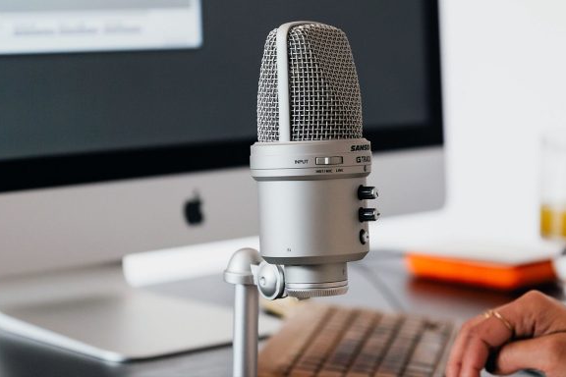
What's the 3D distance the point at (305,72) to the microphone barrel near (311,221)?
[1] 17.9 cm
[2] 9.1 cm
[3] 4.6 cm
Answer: 2
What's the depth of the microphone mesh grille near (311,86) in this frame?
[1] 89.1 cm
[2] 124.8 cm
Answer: 1
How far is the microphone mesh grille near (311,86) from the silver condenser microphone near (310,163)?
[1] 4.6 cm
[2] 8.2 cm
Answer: 1
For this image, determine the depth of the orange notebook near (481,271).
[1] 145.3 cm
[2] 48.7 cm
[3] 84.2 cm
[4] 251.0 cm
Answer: 1
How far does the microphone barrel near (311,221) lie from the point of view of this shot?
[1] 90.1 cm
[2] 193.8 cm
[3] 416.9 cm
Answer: 1
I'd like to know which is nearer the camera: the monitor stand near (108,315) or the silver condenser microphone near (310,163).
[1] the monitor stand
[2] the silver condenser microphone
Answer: 2
